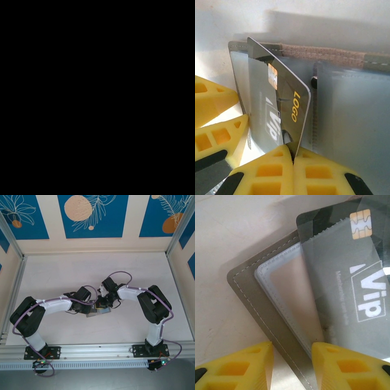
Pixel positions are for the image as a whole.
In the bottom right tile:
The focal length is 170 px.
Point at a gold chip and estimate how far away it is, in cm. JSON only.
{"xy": [360, 223], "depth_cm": 7.0}
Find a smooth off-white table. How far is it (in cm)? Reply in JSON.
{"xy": [197, 248], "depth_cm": 8.3}
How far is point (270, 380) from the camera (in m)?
0.085
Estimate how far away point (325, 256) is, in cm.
7.6
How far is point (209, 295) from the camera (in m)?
0.087
